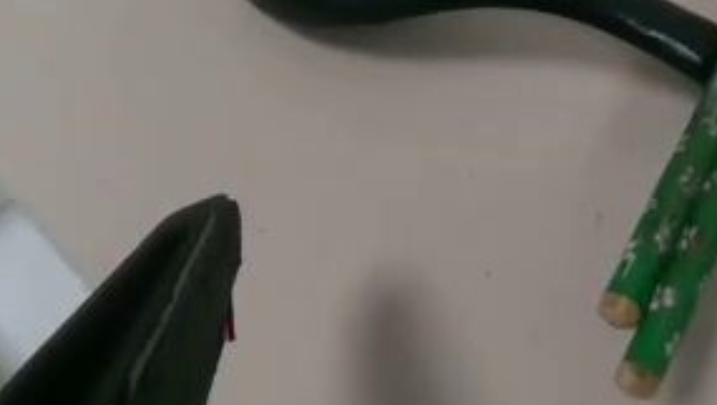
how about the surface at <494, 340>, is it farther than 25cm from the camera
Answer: no
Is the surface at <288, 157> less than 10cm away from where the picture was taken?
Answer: no
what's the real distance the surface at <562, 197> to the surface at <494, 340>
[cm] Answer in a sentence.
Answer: The 3D distance between the surface at <562, 197> and the surface at <494, 340> comes to 3.9cm.
